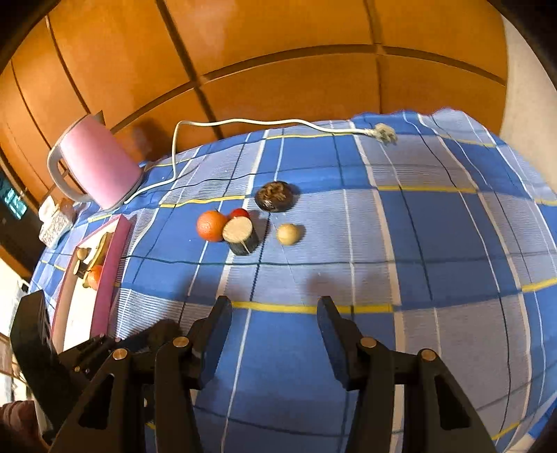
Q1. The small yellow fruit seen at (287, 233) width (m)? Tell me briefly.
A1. About 0.024m across.

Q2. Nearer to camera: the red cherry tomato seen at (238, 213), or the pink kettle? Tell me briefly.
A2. The red cherry tomato is closer.

